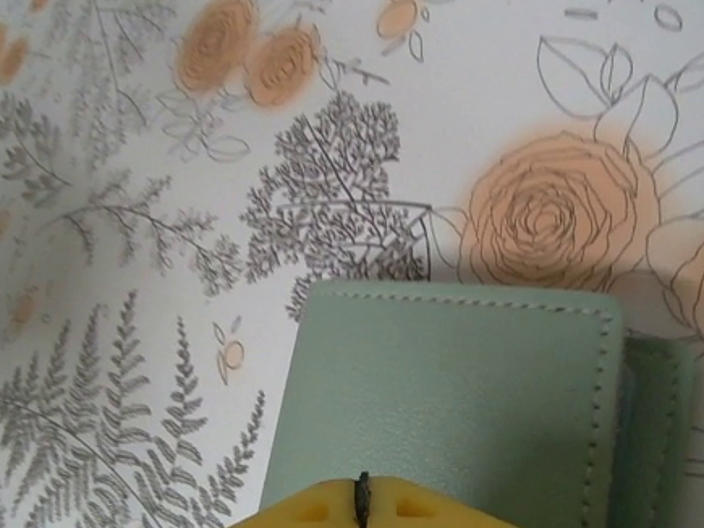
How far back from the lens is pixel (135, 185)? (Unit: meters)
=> 0.228
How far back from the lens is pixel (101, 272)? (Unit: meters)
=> 0.225
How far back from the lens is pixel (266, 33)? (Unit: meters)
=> 0.207
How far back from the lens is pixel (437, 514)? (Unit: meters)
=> 0.078
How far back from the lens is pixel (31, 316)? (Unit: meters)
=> 0.246
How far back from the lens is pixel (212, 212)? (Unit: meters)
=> 0.197
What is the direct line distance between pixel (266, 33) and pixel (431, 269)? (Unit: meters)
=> 0.110
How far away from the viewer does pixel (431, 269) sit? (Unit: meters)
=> 0.144
